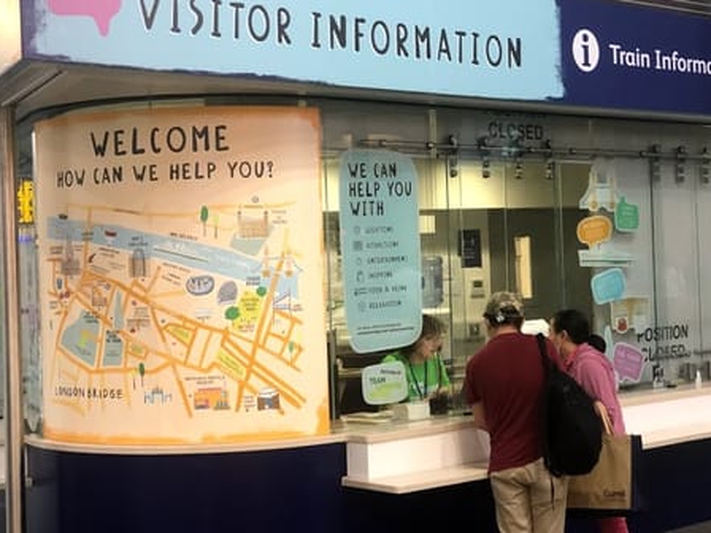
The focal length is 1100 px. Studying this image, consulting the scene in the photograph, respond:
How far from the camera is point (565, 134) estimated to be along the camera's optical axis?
22.4 ft

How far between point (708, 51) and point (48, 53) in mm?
4331

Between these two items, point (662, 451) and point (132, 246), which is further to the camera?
point (662, 451)

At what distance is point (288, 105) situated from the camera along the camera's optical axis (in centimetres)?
541

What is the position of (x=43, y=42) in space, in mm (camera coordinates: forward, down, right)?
(4216, -873, -1212)

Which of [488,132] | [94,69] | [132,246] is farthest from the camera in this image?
[488,132]

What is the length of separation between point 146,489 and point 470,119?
2.76 meters

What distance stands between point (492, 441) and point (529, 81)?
6.34ft

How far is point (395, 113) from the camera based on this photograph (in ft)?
19.5

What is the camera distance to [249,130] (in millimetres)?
5307

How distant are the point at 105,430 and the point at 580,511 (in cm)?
244

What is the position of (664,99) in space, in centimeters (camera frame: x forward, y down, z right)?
(664, -100, 185)

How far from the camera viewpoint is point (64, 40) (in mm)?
4277

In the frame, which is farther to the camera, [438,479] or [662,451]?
[662,451]

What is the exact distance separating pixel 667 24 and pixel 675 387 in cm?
235

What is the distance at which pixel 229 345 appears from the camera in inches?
210

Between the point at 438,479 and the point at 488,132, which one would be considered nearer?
the point at 438,479

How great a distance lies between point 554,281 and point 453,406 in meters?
1.16

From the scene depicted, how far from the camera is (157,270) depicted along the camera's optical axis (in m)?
5.27

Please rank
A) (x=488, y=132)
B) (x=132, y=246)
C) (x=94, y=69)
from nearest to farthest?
(x=94, y=69)
(x=132, y=246)
(x=488, y=132)

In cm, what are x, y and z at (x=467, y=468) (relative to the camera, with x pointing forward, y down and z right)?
(574, 105, 58)

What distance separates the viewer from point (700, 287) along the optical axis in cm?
761

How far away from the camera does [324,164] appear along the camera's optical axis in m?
5.62
